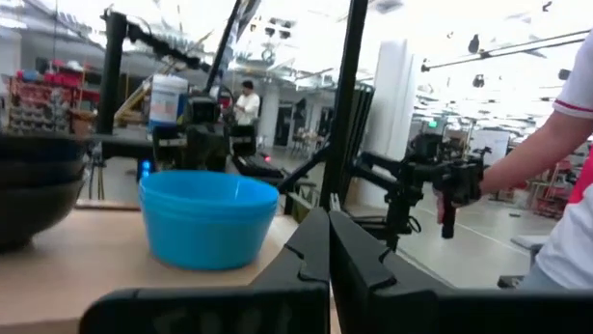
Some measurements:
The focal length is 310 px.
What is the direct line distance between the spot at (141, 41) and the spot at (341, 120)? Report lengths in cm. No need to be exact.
77 cm or so.

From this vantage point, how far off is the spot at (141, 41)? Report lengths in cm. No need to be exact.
108 cm or so.

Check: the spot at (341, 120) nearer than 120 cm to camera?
yes

